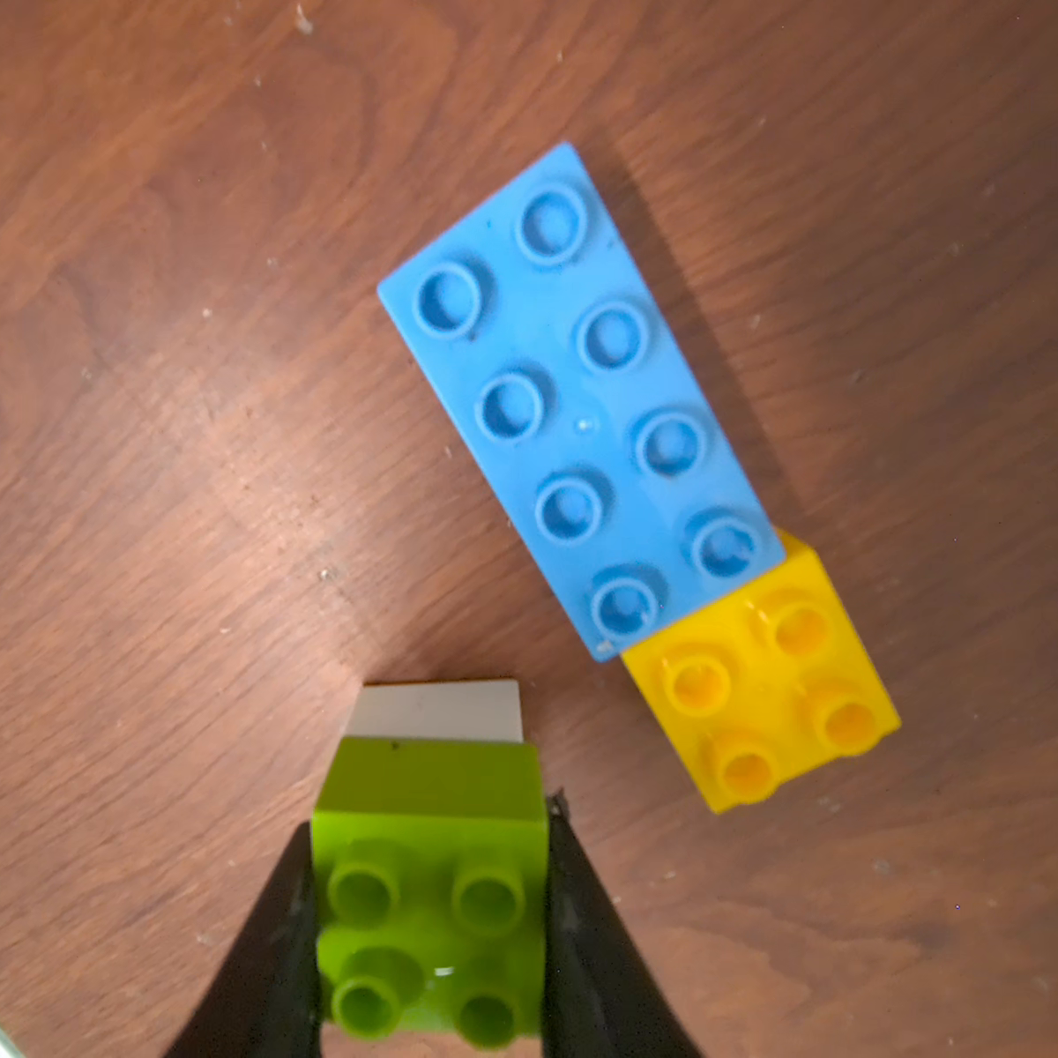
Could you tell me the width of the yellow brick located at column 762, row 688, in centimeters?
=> Approximately 3.1 cm.
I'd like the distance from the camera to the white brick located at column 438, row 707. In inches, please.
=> Approximately 4.1 in.
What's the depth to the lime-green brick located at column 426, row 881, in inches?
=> Approximately 3.1 in.
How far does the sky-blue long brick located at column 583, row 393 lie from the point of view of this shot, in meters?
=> Approximately 0.082 m.
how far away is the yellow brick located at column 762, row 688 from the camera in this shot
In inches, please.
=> Approximately 3.5 in.
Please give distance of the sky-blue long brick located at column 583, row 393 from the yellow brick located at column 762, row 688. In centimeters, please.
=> Approximately 5.0 cm.
